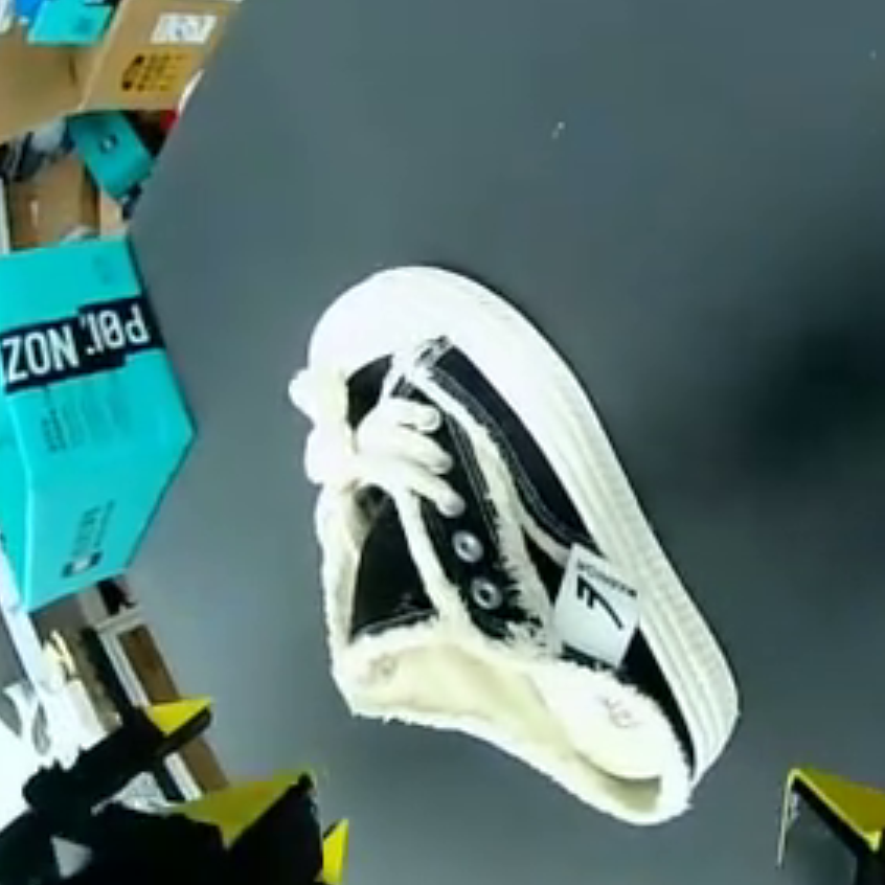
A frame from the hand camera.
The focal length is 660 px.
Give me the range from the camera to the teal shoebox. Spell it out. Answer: forty centimetres
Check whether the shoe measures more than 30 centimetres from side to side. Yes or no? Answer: no
